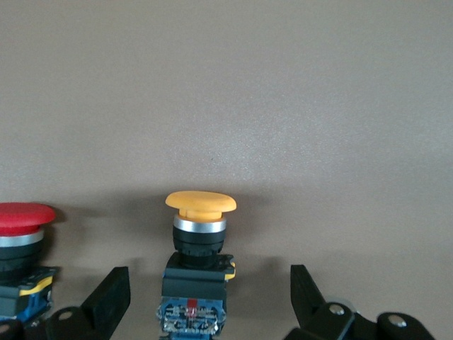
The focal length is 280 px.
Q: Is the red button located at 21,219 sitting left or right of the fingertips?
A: left
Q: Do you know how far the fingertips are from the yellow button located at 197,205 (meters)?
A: 0.043 m
